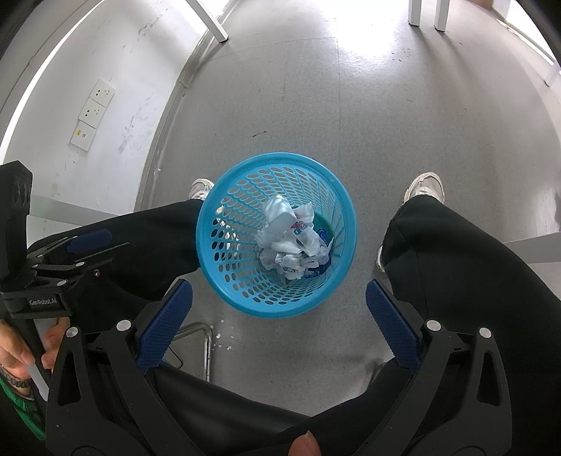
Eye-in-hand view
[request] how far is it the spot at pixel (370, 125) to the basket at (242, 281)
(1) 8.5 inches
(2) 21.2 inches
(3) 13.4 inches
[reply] 2
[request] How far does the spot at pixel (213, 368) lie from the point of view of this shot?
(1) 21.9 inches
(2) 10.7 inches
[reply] 1
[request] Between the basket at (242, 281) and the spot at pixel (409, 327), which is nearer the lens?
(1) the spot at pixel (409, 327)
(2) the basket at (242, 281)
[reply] 1
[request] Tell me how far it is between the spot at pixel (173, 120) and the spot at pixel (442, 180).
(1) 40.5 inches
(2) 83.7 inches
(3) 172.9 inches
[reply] 1
